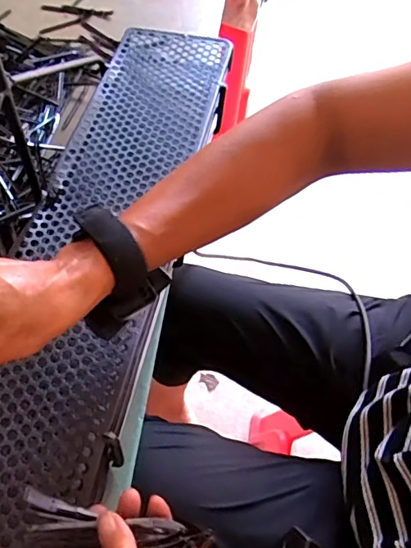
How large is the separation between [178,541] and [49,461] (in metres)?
0.110

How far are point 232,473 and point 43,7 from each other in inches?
29.22

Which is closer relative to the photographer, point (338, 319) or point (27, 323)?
point (27, 323)

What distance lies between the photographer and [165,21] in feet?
2.489

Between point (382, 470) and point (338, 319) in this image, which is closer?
point (382, 470)

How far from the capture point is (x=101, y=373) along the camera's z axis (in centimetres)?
38.5

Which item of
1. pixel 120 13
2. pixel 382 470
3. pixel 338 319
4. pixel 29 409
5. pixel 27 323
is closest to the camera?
pixel 27 323

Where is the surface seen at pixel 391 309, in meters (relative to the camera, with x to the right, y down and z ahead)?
(0.199, 0.037, 0.578)

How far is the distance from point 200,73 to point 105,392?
406mm

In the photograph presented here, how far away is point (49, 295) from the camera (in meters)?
0.278

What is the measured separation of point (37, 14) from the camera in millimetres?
723

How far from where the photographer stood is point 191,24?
76.1 cm

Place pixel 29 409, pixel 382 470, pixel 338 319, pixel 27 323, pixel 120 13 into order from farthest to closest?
pixel 120 13, pixel 338 319, pixel 382 470, pixel 29 409, pixel 27 323

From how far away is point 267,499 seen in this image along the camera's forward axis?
482mm

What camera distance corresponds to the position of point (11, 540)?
1.050ft

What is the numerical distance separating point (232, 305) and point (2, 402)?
27.9cm

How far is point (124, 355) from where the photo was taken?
39.2 centimetres

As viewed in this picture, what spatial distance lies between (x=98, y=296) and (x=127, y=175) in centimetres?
22.6

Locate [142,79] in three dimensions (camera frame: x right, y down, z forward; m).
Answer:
(-0.082, -0.244, 0.579)

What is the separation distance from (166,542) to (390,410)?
23.3 cm

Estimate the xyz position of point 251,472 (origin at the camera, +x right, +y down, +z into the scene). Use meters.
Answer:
(0.040, 0.196, 0.504)

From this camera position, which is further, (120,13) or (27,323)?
(120,13)

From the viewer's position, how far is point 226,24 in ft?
3.539
